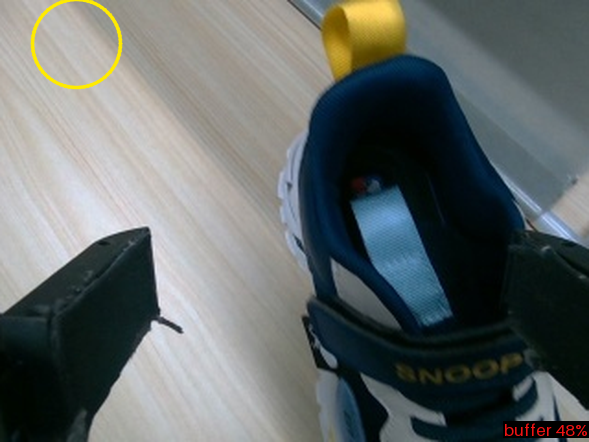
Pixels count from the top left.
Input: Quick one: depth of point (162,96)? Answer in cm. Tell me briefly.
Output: Point (162,96) is at a depth of 24.1 centimeters.
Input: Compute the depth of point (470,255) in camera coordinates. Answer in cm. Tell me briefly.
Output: Along the camera's viewing axis, point (470,255) is 14.3 centimeters out.
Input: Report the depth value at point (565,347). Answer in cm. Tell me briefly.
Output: The distance between the lens and point (565,347) is 7.6 centimeters.
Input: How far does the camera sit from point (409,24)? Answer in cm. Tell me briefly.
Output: In this image, the depth of point (409,24) is roughly 25.0 centimeters.
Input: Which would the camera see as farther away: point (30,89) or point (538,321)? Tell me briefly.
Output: Between point (30,89) and point (538,321), the more distant from the lens is point (30,89).
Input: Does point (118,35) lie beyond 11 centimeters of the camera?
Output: yes
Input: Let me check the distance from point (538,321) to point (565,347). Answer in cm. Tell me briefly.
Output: The distance separating point (538,321) and point (565,347) is roughly 0.8 centimeters.
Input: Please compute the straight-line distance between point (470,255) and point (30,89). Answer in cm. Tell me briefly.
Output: The straight-line distance between point (470,255) and point (30,89) is 26.4 centimeters.
